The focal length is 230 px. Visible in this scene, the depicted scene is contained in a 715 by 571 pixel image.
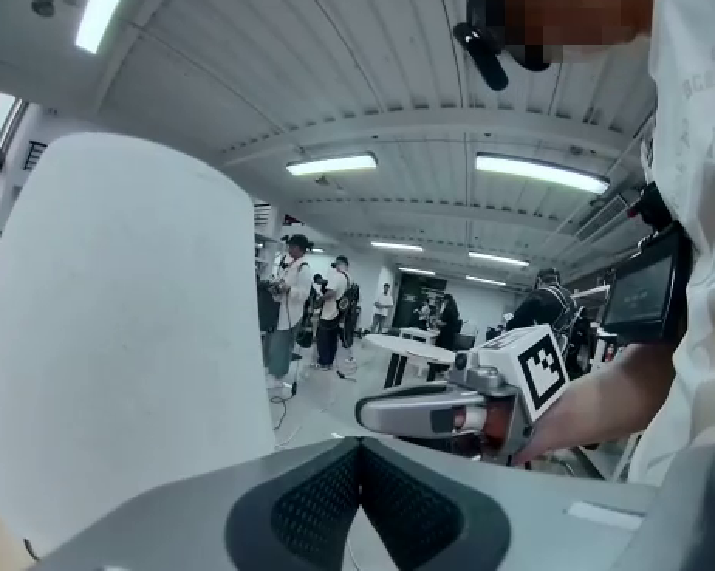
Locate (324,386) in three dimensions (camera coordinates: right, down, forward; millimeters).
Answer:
(-399, 1189, 2581)

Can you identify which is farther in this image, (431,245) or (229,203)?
(431,245)

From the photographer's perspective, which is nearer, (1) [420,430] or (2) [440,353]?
(1) [420,430]

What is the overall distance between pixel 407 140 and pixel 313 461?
288.0 cm

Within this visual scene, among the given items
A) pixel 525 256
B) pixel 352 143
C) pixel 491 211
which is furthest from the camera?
pixel 525 256

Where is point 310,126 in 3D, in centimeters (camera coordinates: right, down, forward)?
(-51.4, -179.6, 239.7)

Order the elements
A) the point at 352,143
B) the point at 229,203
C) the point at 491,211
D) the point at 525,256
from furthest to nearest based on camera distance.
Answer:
the point at 525,256, the point at 491,211, the point at 352,143, the point at 229,203

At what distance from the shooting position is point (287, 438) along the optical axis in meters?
1.429

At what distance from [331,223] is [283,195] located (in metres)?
1.106

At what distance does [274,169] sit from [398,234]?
102.72 inches

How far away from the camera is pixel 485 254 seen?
419.0 centimetres

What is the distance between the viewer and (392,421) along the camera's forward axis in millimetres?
153

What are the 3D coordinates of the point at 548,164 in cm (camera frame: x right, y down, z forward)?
(157.0, -106.6, 156.7)

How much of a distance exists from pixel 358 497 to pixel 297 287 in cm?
219.8

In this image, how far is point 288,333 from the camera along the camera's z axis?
2214mm

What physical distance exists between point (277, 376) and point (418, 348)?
4.790 feet

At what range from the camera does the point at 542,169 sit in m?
1.618

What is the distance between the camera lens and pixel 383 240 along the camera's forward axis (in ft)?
15.328

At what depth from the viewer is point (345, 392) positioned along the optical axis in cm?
253.8

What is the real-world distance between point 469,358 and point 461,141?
2.670m

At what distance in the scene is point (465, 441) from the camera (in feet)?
0.548

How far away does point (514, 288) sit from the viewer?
168.89 inches
